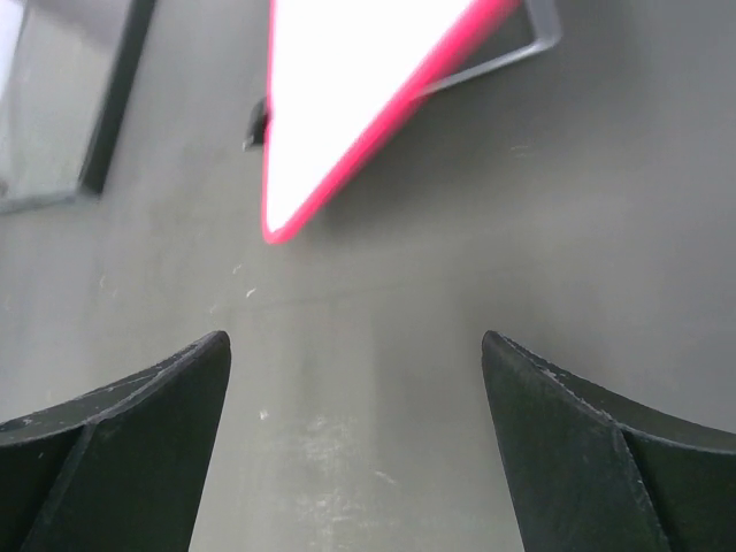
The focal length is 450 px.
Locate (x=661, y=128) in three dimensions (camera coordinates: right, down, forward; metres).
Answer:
(0.123, -0.063, 0.186)

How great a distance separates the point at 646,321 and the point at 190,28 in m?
0.394

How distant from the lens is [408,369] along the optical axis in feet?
0.689

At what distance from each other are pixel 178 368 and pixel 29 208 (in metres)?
0.416

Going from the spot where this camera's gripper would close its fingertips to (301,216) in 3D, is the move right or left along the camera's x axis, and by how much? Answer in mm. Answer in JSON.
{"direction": "left", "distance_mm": 26}

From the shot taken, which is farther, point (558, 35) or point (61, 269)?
point (61, 269)

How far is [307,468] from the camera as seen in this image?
22.1cm

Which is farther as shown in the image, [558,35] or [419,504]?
[558,35]

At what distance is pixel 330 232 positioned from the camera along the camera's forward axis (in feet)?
0.822

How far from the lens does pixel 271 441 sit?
0.234 meters

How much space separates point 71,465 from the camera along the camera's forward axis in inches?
2.65

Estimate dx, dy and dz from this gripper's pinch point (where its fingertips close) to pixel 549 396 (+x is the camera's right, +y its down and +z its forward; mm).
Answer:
(43, 5, -52)

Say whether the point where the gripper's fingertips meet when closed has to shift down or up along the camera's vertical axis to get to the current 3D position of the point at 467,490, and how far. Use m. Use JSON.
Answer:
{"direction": "down", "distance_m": 0.067}

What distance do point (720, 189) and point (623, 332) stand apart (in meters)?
0.066

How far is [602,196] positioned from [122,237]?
1.051 feet

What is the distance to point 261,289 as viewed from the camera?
0.262m

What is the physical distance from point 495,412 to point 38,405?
34.6 cm

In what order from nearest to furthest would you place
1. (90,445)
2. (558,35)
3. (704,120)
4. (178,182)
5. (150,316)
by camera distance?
1. (90,445)
2. (704,120)
3. (558,35)
4. (150,316)
5. (178,182)

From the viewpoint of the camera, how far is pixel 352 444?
0.699 feet

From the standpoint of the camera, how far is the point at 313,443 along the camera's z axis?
8.77 inches

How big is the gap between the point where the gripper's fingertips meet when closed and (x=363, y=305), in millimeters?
81

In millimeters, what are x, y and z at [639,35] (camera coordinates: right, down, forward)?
(122, -110, 200)

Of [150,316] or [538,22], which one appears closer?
[538,22]

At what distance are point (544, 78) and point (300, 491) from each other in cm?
23.3

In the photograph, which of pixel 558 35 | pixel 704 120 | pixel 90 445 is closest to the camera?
pixel 90 445

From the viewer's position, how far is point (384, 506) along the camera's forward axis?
199 millimetres

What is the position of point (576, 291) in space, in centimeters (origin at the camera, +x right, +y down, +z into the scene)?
(8.6, 0.5, 18.6)
